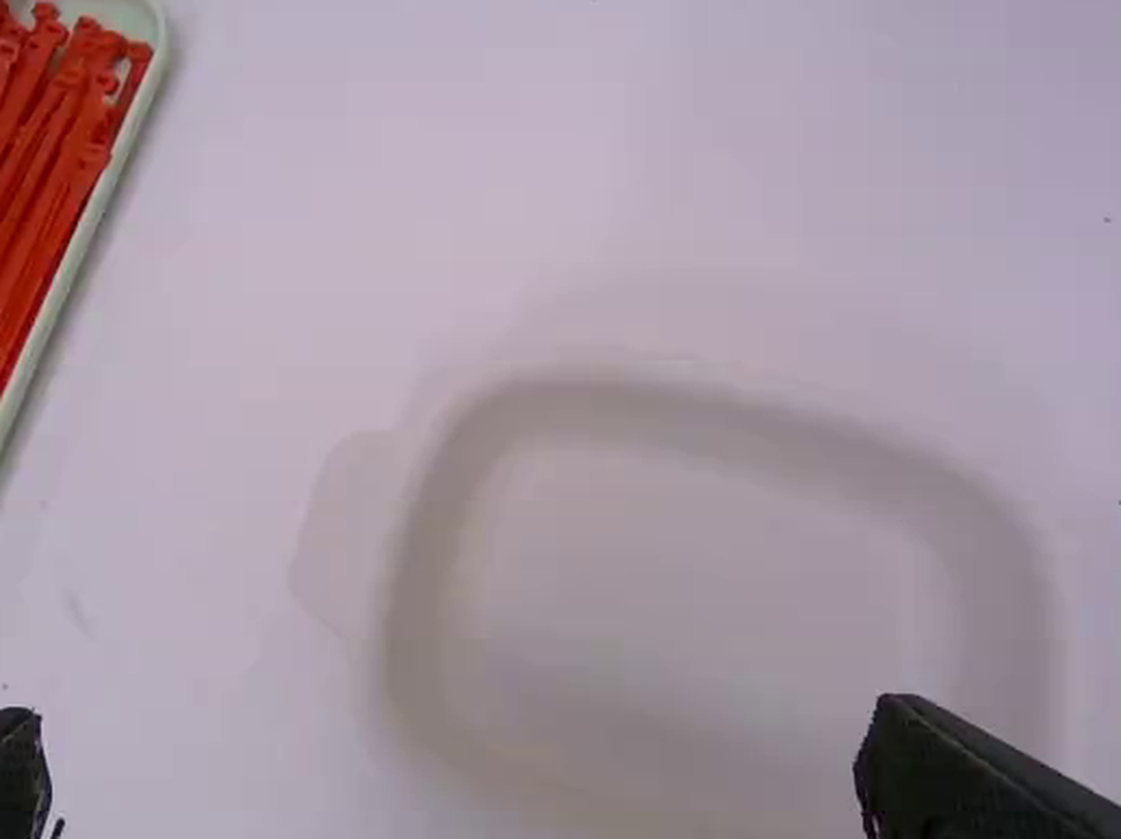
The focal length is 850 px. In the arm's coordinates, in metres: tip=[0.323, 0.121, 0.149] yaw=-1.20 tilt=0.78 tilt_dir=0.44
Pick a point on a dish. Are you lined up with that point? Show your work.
Dish: at (714, 399)
Spot straight below the gripper: (507, 733)
Gap right in the image ≈ 0.074 m
Gap up in the image ≈ 0.108 m
Image right, in the arm's axes = (cos(yaw), sin(yaw)) = (cos(-1.20), sin(-1.20)) = (0.362, -0.932)
Image up, in the arm's axes = (-sin(yaw), cos(yaw)) = (0.932, 0.362)
Move = gap right · image right + gap up · image up = 0.074 · (0.362, -0.932) + 0.108 · (0.932, 0.362) = (0.127, -0.030) m
Target = tip + move = (0.323, 0.121) + (0.127, -0.030) = (0.450, 0.091) m
Distance to move = √(0.127² + (-0.030)²) = 0.130 m
Lined up (within 0.02 m)? 0.130 ≥ 0.02, so no
